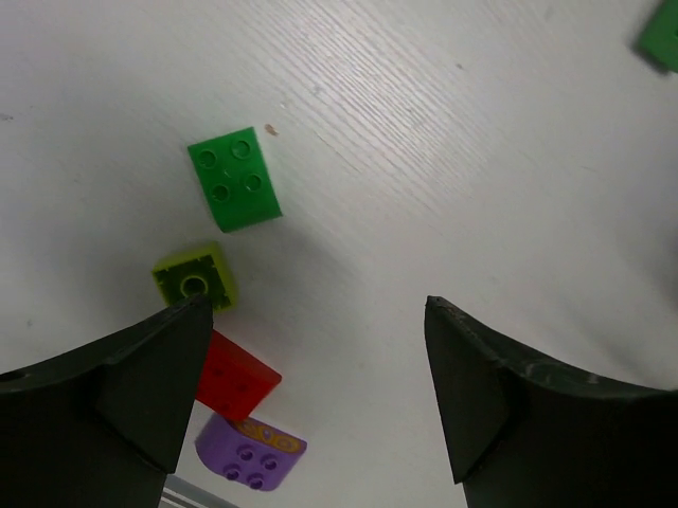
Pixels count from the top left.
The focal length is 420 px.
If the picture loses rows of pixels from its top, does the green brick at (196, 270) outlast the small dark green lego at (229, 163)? yes
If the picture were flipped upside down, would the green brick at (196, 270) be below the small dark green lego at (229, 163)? no
